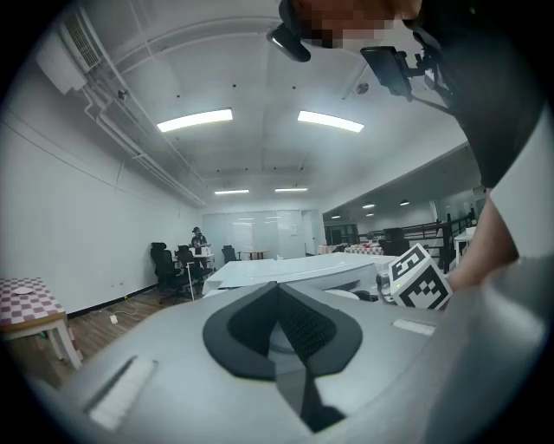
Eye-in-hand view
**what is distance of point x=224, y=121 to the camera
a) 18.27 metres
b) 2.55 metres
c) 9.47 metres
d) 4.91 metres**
b)

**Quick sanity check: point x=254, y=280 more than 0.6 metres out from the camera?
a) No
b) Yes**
a)

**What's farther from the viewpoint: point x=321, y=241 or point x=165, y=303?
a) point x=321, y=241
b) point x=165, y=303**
a)

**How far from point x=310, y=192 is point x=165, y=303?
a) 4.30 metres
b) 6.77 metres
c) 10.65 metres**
b)

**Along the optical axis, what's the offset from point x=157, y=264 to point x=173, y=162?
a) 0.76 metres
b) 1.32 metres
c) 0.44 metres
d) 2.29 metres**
b)

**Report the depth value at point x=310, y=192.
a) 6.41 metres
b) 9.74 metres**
a)

